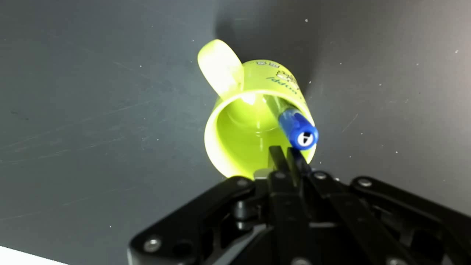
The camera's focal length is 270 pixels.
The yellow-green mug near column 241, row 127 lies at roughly 292mm from the camera.
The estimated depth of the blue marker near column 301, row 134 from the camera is 157mm.
